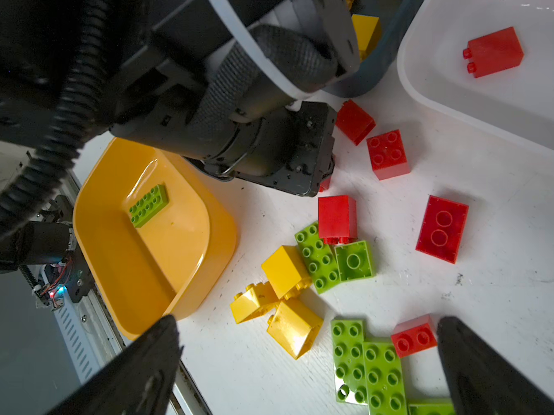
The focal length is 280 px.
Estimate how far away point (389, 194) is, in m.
0.287
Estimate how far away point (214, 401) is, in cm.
31.2
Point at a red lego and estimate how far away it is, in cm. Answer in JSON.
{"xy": [495, 53], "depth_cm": 26.6}
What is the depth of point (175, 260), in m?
0.378
